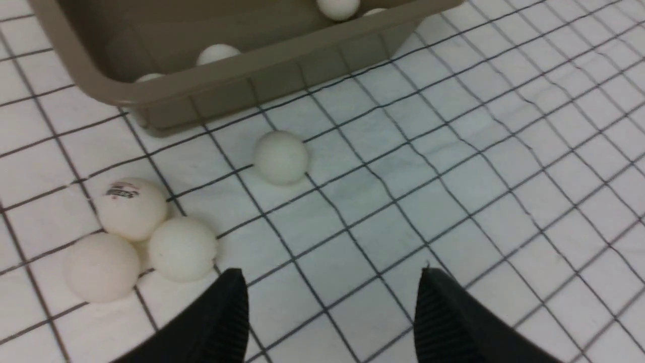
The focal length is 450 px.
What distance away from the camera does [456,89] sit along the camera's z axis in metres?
0.425

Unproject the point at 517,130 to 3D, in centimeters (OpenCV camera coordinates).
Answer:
(17.5, -5.2, 41.5)

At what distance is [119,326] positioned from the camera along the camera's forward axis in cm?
26.5

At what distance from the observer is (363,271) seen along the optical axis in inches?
12.34

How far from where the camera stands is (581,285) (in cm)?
34.8

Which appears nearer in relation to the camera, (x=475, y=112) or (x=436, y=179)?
(x=436, y=179)

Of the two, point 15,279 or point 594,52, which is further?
point 594,52

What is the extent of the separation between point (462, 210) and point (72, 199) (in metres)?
0.278

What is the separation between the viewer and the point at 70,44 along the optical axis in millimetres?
244

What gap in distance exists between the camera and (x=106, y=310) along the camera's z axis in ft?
0.878

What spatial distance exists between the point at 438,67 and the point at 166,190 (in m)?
0.275

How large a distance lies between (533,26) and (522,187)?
22.2cm

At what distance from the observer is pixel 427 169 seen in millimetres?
369

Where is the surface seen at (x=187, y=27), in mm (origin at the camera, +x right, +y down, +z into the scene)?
(-115, -134, 382)

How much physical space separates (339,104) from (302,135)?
49mm

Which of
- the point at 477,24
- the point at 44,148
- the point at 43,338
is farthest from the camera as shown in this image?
the point at 477,24

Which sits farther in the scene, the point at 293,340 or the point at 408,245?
the point at 408,245

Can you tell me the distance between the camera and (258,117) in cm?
36.0

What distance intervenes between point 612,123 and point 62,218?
483 millimetres

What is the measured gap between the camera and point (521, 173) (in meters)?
0.389

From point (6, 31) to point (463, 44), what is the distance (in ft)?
1.317

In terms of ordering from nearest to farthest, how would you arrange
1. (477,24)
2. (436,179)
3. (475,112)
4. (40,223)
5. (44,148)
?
(40,223)
(44,148)
(436,179)
(475,112)
(477,24)

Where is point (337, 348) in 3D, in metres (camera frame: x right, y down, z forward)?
(0.008, 0.100, 0.285)
